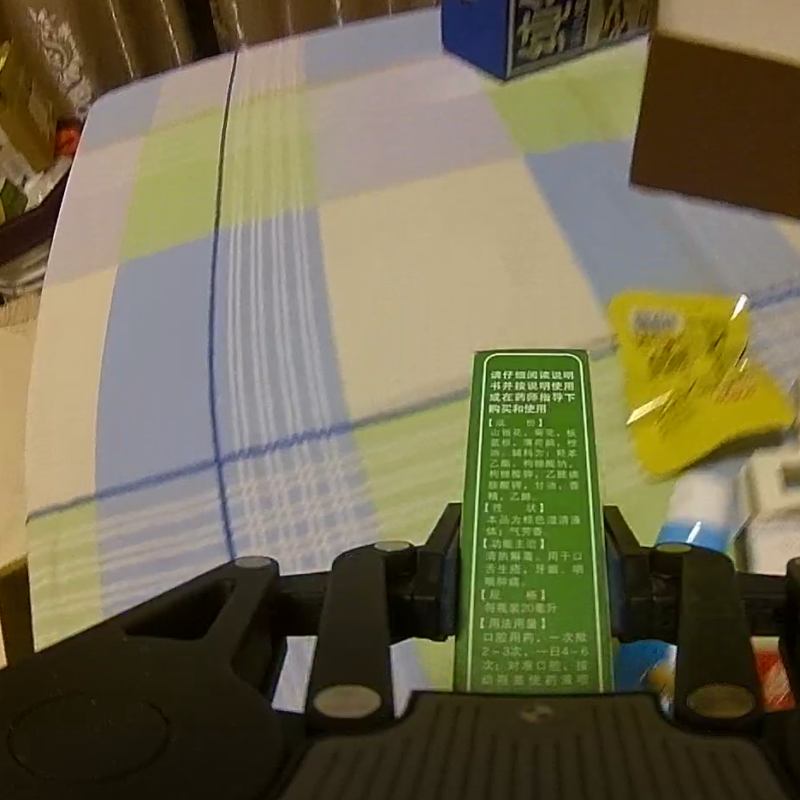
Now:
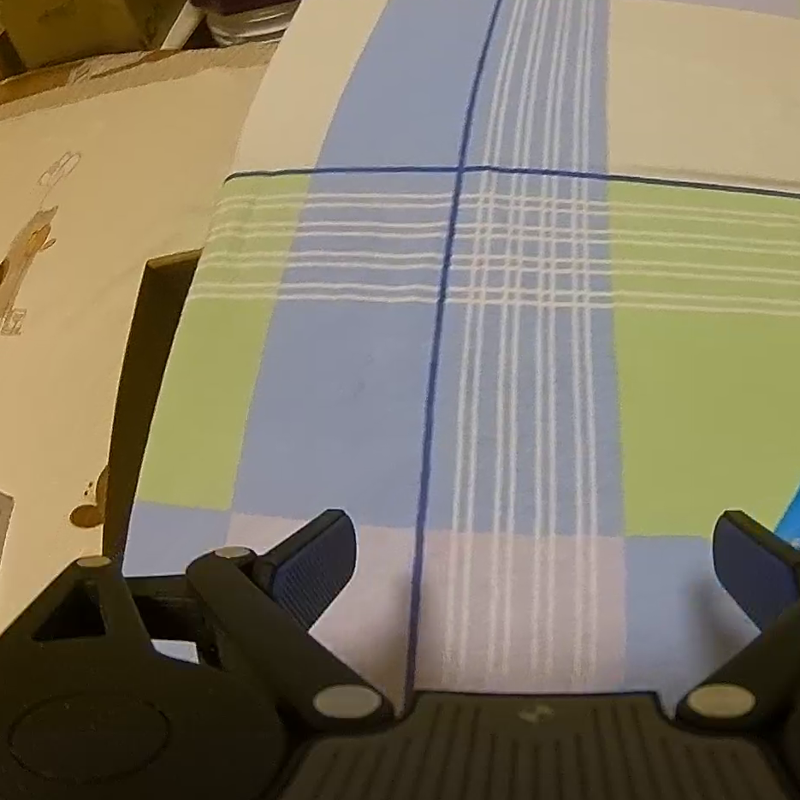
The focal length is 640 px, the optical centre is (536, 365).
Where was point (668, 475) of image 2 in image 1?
hidden
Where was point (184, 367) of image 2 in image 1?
hidden
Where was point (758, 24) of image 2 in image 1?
[469, 182]
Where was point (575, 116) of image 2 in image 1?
[308, 365]
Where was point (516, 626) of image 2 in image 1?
out of view
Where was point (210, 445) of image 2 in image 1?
hidden
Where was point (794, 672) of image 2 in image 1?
on the gripper
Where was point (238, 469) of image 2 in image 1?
out of view
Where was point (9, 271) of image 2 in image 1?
out of view
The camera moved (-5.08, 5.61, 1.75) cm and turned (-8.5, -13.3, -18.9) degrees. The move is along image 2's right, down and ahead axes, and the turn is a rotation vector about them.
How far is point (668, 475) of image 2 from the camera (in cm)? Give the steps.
Match in image 1: hidden, so can't triangulate
Estimated depth ≈ 23.3 cm
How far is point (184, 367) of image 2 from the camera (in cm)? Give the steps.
Match in image 1: hidden, so can't triangulate
Estimated depth ≈ 24.8 cm
